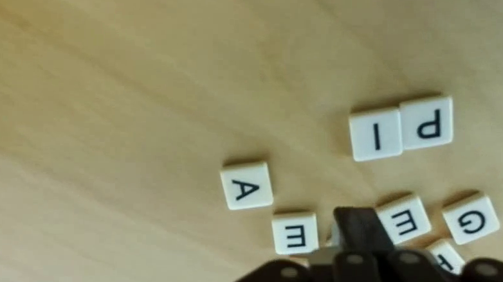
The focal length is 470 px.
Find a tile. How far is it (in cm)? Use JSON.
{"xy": [247, 186], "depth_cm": 18.9}
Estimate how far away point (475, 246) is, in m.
0.205
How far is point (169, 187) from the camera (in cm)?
19.4
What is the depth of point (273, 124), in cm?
18.0
